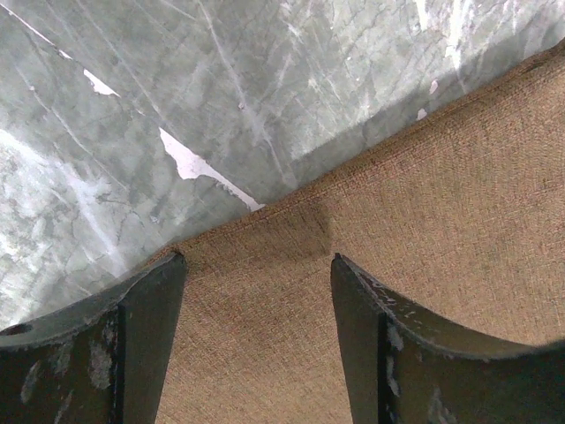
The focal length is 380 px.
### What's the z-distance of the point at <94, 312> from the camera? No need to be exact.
8 centimeters

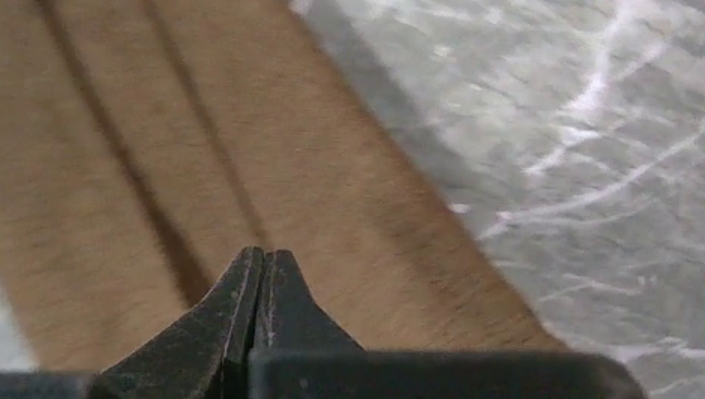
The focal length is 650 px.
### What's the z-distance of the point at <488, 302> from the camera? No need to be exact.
18 centimeters

